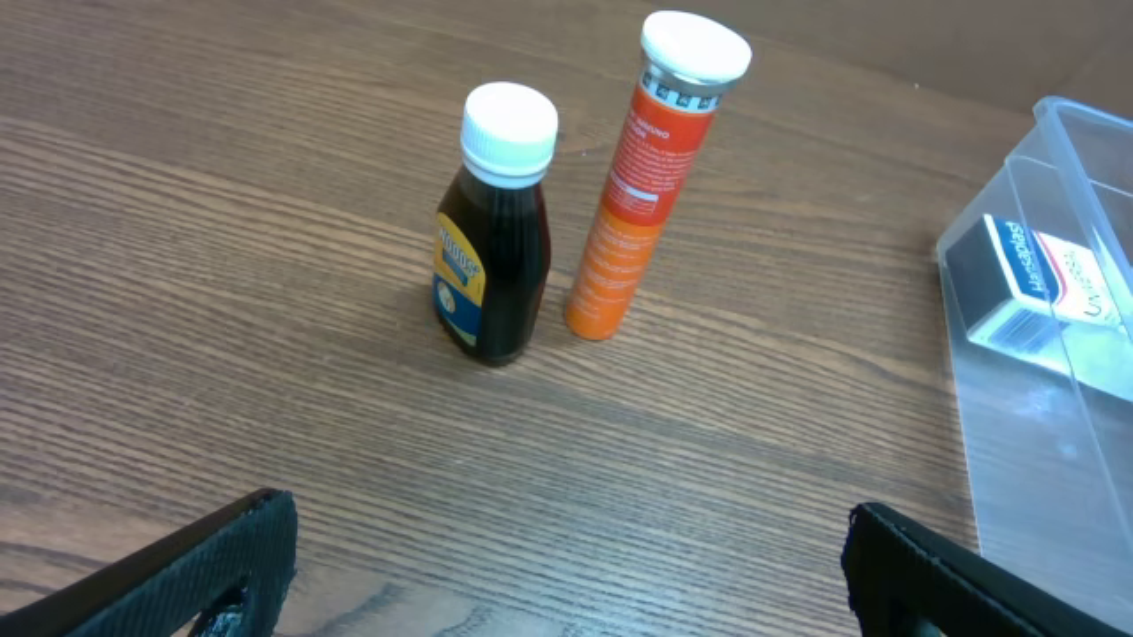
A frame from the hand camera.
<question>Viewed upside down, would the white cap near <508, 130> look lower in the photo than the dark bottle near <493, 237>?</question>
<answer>yes</answer>
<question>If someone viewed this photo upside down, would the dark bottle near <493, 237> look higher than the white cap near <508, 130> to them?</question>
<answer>yes</answer>
